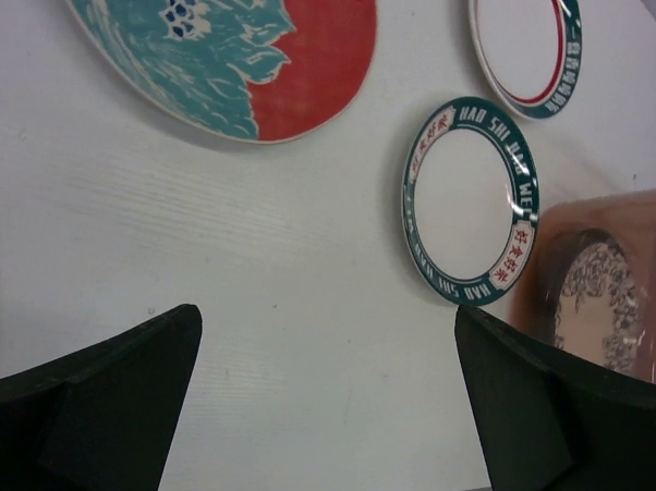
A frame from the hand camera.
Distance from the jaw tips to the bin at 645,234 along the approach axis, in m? 0.185m
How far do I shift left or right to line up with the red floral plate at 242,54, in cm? 6.0cm to the left
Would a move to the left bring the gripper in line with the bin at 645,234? no
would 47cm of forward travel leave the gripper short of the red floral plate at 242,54 no
